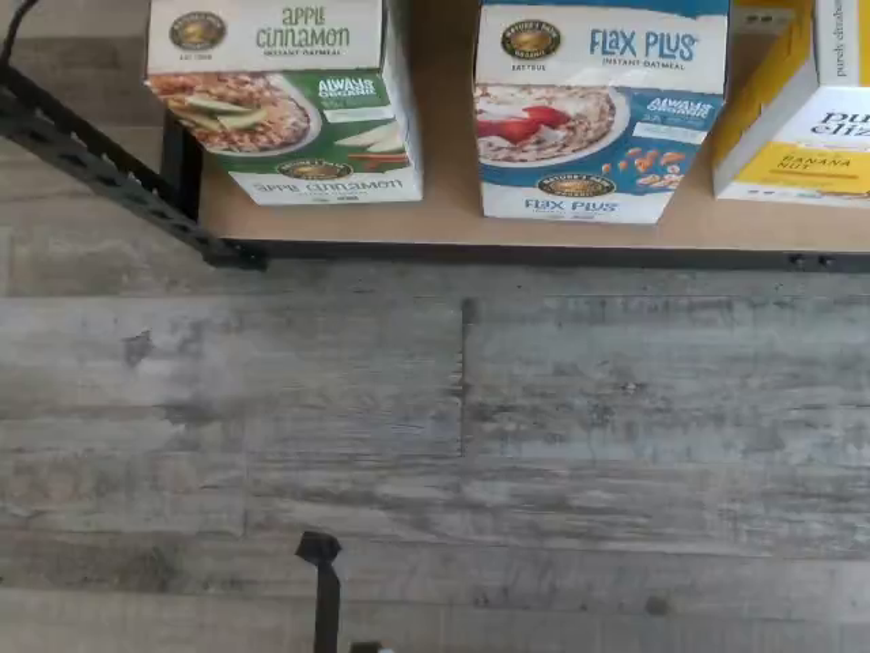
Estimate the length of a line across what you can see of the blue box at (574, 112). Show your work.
True span ≈ 12.4 cm
Endpoints: (473, 112), (719, 112)
Apparent span = 719 - 473 = 246 px
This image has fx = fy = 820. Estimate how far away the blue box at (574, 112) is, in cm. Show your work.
Depth = focal length × true span / apparent span = 820 × 12.4 / 246 = 41.3 cm
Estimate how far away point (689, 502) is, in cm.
64.6
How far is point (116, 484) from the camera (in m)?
0.69
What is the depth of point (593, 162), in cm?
48.8
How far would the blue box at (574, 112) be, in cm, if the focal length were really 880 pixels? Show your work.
Depth = focal length × true span / apparent span = 880 × 12.4 / 246 = 44.4 cm
